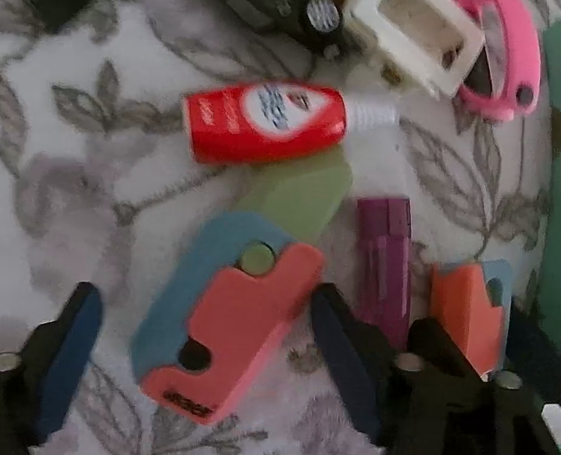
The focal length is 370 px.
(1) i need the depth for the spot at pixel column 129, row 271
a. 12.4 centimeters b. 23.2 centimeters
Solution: a. 12.4 centimeters
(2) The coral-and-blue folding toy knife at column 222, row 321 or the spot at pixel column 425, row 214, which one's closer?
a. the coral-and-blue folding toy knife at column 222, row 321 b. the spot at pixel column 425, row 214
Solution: a. the coral-and-blue folding toy knife at column 222, row 321
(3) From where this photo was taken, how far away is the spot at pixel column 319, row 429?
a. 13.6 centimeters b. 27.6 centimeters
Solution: a. 13.6 centimeters
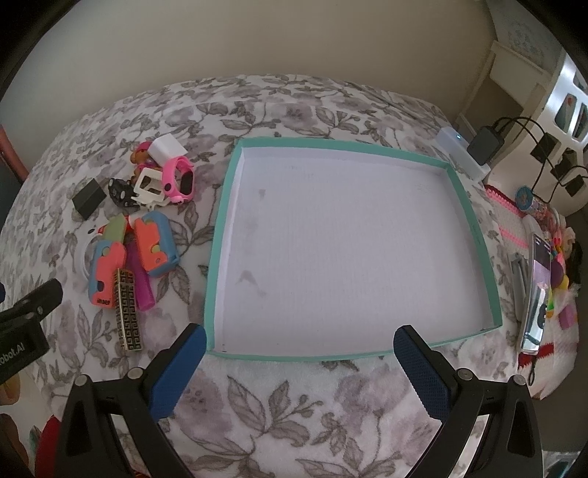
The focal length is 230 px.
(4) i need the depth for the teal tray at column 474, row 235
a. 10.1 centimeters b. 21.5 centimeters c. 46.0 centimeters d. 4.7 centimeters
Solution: b. 21.5 centimeters
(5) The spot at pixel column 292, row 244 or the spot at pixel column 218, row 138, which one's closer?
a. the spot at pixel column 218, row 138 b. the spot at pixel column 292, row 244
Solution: b. the spot at pixel column 292, row 244
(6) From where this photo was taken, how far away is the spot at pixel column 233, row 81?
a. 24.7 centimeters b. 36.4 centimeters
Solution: b. 36.4 centimeters
